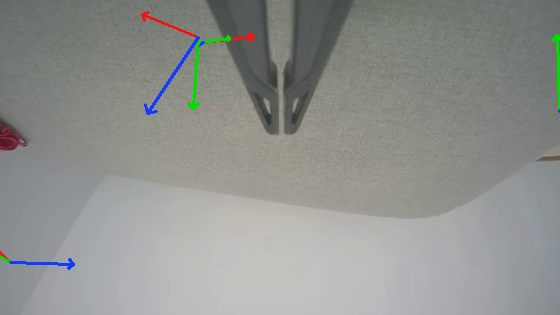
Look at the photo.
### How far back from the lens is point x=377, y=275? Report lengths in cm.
59.5

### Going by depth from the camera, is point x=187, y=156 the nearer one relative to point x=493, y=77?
no

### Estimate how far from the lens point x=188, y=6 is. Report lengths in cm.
19.1

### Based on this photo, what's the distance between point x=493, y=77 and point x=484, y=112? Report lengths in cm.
4.5

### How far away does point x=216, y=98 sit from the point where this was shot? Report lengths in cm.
25.5

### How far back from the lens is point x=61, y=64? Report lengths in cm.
25.0

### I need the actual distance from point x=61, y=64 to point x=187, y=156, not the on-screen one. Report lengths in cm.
18.4

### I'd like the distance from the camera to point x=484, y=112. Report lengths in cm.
22.7

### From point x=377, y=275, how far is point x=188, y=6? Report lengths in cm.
69.1

